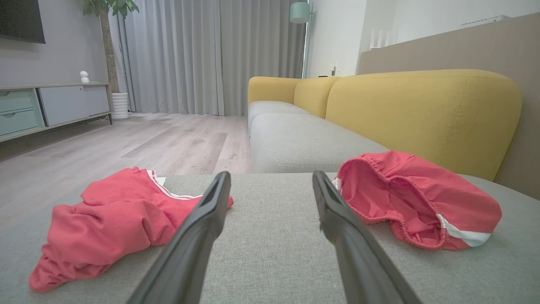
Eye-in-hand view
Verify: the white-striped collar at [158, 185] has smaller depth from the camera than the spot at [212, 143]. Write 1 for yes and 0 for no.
1

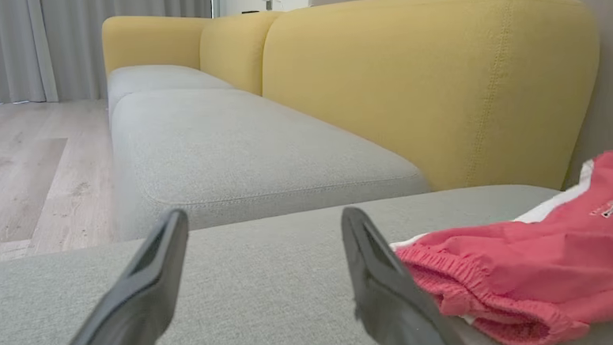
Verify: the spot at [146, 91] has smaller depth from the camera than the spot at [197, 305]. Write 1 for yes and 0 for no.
0

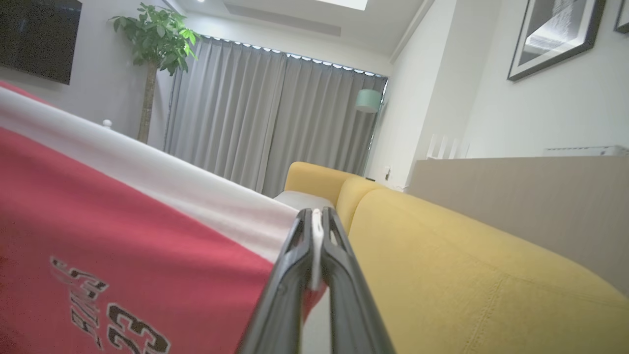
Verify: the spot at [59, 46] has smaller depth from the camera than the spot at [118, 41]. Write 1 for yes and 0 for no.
1

